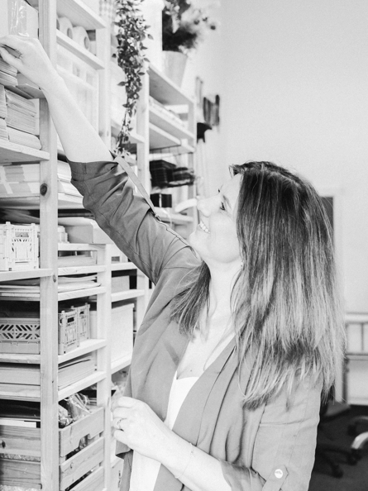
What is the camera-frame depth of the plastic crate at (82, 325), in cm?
196.5
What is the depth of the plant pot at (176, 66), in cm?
327.5
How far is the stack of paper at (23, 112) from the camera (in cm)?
146.5
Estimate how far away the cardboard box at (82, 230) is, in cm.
201.4
